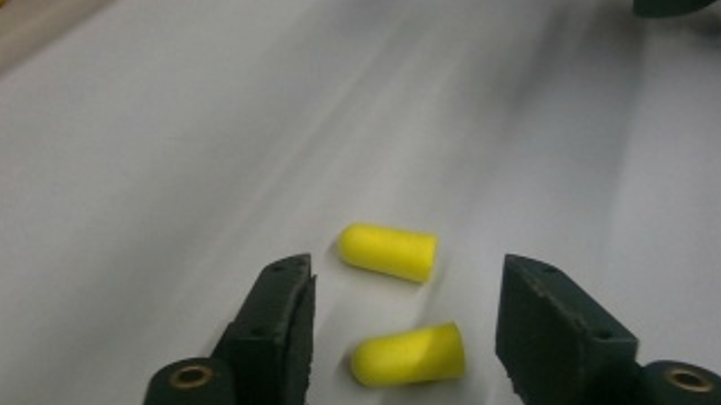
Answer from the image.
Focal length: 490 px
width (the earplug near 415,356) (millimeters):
11
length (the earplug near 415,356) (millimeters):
25
